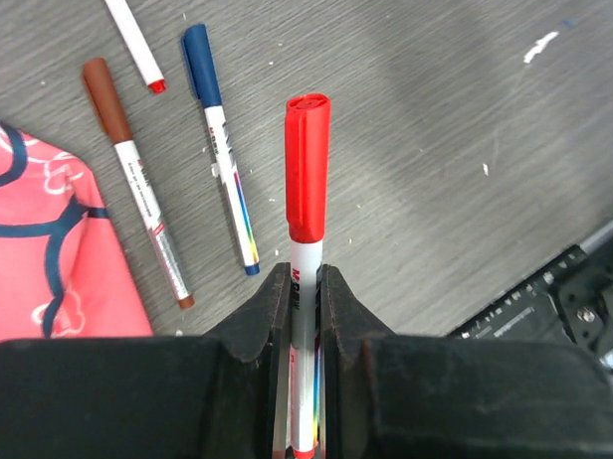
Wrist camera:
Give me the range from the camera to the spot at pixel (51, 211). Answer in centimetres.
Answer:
18.2 centimetres.
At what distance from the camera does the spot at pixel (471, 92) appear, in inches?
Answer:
About 10.2 inches from the camera.
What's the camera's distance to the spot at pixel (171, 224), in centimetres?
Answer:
Around 22.7 centimetres.
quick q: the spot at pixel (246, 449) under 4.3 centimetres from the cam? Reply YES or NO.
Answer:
NO.
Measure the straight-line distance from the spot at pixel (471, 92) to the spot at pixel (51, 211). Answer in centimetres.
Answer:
The distance is about 25.7 centimetres.
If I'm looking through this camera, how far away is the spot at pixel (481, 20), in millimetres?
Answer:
Looks like 252 millimetres.
